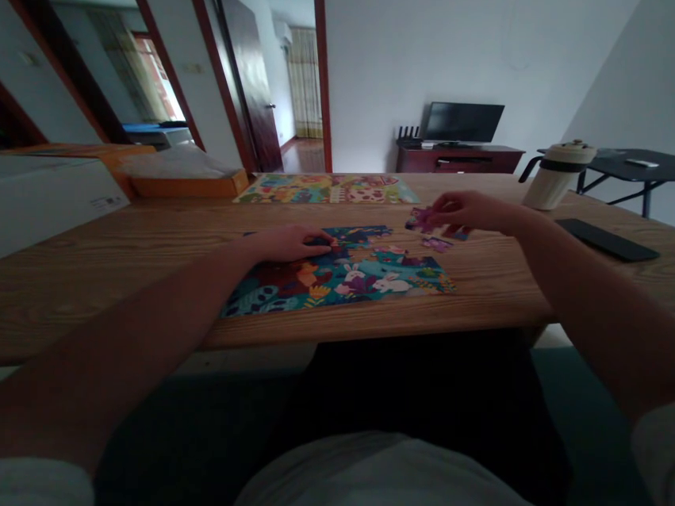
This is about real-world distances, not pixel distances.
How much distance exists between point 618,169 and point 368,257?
188.5cm

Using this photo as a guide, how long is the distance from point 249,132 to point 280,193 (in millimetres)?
2442

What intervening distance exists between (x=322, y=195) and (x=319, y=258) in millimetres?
330

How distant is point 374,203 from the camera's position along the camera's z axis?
608mm

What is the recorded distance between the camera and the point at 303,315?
30.9 centimetres

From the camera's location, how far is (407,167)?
7.704 ft

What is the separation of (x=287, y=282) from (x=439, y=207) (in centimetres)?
26.4

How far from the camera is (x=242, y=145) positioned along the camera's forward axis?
8.264ft

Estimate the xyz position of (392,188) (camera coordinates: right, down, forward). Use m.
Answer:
(0.163, -0.250, 0.709)

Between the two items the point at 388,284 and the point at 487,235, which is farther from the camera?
the point at 487,235

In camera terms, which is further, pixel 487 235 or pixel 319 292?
pixel 487 235

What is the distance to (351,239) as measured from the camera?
1.489 ft

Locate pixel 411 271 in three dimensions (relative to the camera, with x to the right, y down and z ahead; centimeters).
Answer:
(11.1, 3.6, 36.9)

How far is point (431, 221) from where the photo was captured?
36.7 cm

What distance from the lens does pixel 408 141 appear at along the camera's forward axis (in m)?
2.391

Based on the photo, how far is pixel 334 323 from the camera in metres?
0.303

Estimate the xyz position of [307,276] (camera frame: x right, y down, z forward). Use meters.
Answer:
(-0.041, 0.044, 0.367)

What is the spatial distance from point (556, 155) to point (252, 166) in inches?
112.62

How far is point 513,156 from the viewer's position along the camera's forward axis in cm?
235.8

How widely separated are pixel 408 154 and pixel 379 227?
229.8cm
